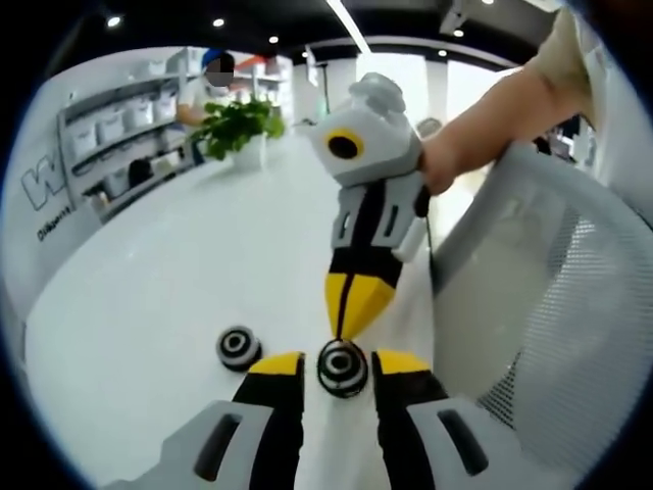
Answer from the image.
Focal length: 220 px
<question>How distant is pixel (x=171, y=351) from the wheel seen at (x=344, y=369)?
A: 31 cm
B: 19 cm</question>
<answer>B</answer>
<question>Camera distance of pixel (x=220, y=288)?
A: 25 cm
B: 53 cm</question>
<answer>A</answer>
<question>Seen from the camera, which is farther off, pixel (x=480, y=271) or the wheel seen at (x=344, y=369)?
A: the wheel seen at (x=344, y=369)
B: pixel (x=480, y=271)</question>
<answer>B</answer>
<question>Which one is closer to the lens, pixel (x=459, y=92) or pixel (x=171, y=351), in this image?
A: pixel (x=459, y=92)
B: pixel (x=171, y=351)</question>
<answer>B</answer>
<question>how far away is pixel (x=480, y=271) from pixel (x=298, y=243)
A: 12 cm
B: 25 cm</question>
<answer>B</answer>
<question>How far would I have to move to get from pixel (x=220, y=288) to pixel (x=368, y=412) in a straight line?
A: 22 cm
B: 39 cm</question>
<answer>A</answer>
